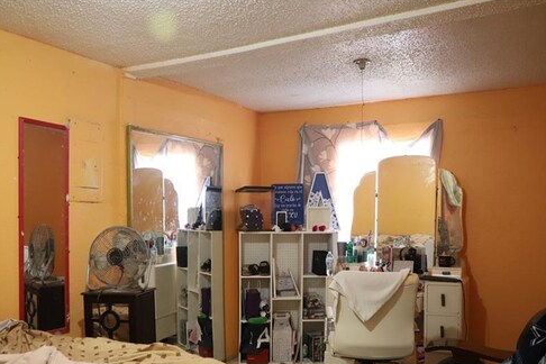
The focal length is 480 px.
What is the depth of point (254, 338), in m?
4.438
